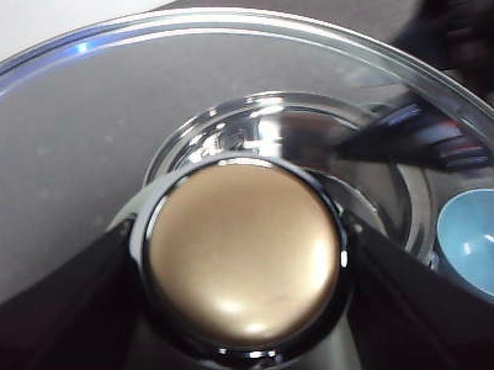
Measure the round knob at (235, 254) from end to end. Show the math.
Actual span ≈ 3.6 cm
Edges: (148, 254), (339, 254)
Span in pixels = 339 - 148 = 191 px
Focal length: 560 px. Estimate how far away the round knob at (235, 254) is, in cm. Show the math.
Distance = focal length × actual span / span in pixels = 560 × 3.6 / 191 = 10.6 cm
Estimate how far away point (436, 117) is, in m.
0.20
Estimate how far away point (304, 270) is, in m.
0.10
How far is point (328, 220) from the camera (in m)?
0.11
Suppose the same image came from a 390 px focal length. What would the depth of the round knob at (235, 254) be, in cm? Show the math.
Distance = focal length × actual span / span in pixels = 390 × 3.6 / 191 = 7.4 cm
